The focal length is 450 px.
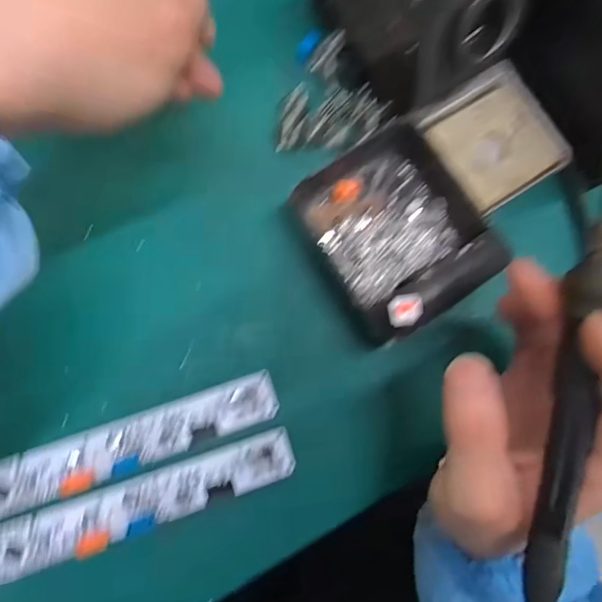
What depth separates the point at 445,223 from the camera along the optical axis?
0.251 meters

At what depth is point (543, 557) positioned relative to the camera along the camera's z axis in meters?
0.169

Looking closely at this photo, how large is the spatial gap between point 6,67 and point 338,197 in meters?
0.164

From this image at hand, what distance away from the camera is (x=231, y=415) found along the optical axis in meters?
0.222

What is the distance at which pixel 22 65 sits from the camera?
0.112 meters

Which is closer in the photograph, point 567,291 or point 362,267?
point 567,291

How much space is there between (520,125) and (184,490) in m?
0.264

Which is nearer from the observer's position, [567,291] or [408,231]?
[567,291]

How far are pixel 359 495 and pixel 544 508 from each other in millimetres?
94

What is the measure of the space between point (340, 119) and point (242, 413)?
16.7 centimetres

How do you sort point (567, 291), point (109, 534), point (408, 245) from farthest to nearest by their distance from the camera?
point (408, 245)
point (109, 534)
point (567, 291)

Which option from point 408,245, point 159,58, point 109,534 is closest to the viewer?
point 159,58

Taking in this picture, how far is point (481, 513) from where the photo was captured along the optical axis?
0.175m

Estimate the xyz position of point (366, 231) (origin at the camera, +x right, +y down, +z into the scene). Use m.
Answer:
(0.036, -0.038, 0.247)

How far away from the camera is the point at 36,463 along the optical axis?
0.211 metres

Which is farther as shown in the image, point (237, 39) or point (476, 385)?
point (237, 39)

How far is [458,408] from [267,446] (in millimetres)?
95

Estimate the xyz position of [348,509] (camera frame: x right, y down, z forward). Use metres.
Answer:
(0.025, 0.110, 0.236)

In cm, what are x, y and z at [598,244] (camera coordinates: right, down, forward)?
(10.6, -2.0, 15.9)

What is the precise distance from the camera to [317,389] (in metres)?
0.239

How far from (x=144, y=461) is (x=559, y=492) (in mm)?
180

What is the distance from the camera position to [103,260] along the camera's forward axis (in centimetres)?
23.6

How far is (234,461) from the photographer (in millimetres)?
219
